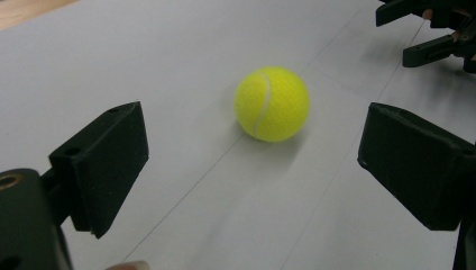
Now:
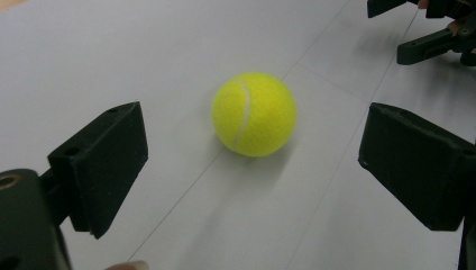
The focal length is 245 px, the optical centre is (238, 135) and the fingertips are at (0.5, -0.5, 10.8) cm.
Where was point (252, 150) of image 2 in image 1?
[269, 133]
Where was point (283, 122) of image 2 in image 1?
[298, 108]
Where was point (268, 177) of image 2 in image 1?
[280, 164]
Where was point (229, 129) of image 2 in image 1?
[250, 114]
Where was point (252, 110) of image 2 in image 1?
[272, 97]
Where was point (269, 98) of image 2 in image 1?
[287, 87]
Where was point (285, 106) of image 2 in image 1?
[301, 95]
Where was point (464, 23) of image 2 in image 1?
[463, 31]
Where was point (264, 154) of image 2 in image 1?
[280, 139]
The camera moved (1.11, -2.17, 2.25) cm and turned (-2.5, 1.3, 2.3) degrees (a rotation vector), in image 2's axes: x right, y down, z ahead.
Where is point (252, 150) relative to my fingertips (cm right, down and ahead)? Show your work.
Same point in image 1: (269, 133)
Lens distortion: small
Without the rotation = (269, 133) rotated by (2.5, -1.3, -2.3) degrees = (263, 121)
Parallax in y = 121 - 150 = -29 px
Pixels from centre = 121 - 135 = -14 px
Depth = (focal length * move down - pixels from centre * move ahead) / parallax = (245 * (-2.17) - (-14) * 2.25) / (-29) = (-531.65 - (-31.5)) / (-29) = -500.15 / (-29) = 17.2 cm
Right of the camera = (x - centre x) * depth / focal length = (252 - 238) * 17.2 / 245 = 1.0 cm
Down from the camera = (y - centre y) * depth / focal length = (150 - 135) * 17.2 / 245 = 1.1 cm
From the fingertips = (right, down, depth) - fingertips = (1.0, 1.1, 17.2) - (0.5, -0.5, 10.8) = (0.5, 1.6, 6.4) cm
Is that point where the fingertips would close? no
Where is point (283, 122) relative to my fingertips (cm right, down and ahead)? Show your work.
Same point in image 1: (298, 108)
Lens distortion: small
Without the rotation = (298, 108) rotated by (2.5, -1.3, -2.3) degrees = (291, 95)
Parallax in y = 95 - 122 = -27 px
Pixels from centre = 95 - 135 = -40 px
Depth = (focal length * move down - pixels from centre * move ahead) / parallax = (245 * (-2.17) - (-40) * 2.25) / (-27) = (-531.65 - (-90)) / (-27) = -441.65 / (-27) = 16.4 cm
Right of the camera = (x - centre x) * depth / focal length = (283 - 238) * 16.4 / 245 = 3.0 cm
Down from the camera = (y - centre y) * depth / focal length = (122 - 135) * 16.4 / 245 = -0.9 cm
From the fingertips = (right, down, depth) - fingertips = (3.0, -0.9, 16.4) - (0.5, -0.5, 10.8) = (2.5, -0.4, 5.6) cm
Is that point where the fingertips would close? no
